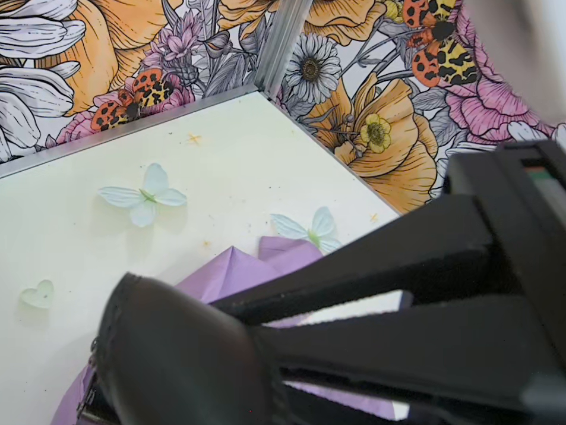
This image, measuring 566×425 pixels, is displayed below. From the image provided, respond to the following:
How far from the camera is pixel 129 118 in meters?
0.629

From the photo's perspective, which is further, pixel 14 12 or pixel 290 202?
pixel 290 202

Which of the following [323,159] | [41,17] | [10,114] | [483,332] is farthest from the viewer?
[323,159]

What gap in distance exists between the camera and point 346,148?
807 mm

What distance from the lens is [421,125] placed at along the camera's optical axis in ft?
2.311

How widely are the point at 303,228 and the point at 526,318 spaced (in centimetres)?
52.1

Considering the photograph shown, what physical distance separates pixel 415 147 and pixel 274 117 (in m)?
0.244

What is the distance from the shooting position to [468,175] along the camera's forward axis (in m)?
0.118

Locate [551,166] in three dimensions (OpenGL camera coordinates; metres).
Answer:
(0.067, 0.011, -0.118)

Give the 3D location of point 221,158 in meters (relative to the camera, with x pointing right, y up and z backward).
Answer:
(-0.102, 0.082, -0.636)

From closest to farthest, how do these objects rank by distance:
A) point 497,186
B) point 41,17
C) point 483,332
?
point 483,332, point 497,186, point 41,17

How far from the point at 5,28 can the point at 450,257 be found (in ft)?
1.612

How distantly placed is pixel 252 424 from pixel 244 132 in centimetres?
65.9

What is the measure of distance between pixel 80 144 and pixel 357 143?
49.6cm

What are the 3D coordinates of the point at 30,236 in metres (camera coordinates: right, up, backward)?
(-0.302, -0.027, -0.430)

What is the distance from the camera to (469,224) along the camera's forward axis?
0.346 feet

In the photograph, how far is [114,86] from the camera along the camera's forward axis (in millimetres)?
562

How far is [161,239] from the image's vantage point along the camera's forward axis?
50.0 centimetres

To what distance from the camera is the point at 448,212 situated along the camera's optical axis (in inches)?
4.31

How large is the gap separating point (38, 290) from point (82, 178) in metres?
0.169

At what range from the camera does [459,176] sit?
119 mm

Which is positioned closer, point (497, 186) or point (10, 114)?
point (497, 186)

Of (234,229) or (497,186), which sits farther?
(234,229)
